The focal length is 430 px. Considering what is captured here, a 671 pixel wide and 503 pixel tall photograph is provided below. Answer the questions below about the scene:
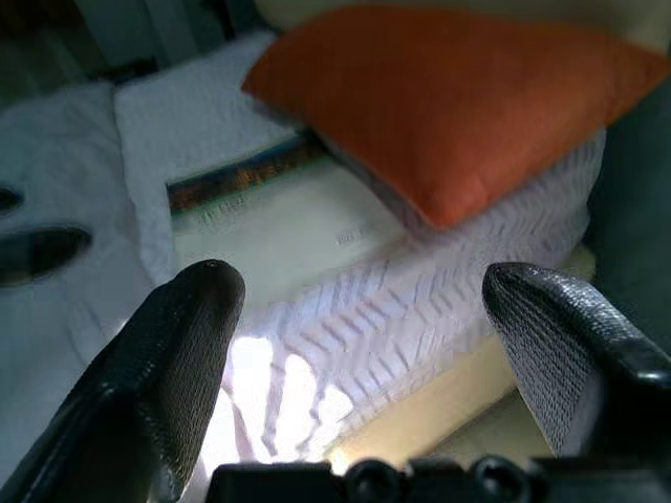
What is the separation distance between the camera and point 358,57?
1.489ft

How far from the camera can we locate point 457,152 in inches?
12.76

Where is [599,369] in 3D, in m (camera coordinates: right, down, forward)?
(0.038, 0.017, 0.062)

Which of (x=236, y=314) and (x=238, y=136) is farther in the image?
(x=238, y=136)

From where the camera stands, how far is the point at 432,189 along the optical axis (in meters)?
0.323

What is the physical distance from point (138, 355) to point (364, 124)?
0.365 meters

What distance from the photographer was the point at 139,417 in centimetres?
6.0

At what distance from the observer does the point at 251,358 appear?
34.5 cm

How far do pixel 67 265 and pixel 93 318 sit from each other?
8.7cm

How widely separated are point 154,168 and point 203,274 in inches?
23.14

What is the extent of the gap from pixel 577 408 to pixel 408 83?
1.174ft

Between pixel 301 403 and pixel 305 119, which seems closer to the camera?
pixel 301 403

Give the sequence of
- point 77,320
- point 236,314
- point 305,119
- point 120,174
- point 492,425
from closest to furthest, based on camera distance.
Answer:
point 236,314
point 77,320
point 305,119
point 120,174
point 492,425

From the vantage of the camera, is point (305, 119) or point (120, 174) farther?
point (120, 174)

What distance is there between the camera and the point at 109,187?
1.775ft

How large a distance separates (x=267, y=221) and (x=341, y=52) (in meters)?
0.214

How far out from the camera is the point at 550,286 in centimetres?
7.8

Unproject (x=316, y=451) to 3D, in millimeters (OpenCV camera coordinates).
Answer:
(-18, 201, 429)

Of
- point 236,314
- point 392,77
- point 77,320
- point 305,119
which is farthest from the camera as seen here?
point 305,119

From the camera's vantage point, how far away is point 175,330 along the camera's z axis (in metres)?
0.068

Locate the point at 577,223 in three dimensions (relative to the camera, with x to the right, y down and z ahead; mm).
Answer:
(301, -34, 525)

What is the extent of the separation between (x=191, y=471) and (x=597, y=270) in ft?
2.485

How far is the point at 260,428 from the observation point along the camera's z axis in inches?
14.54
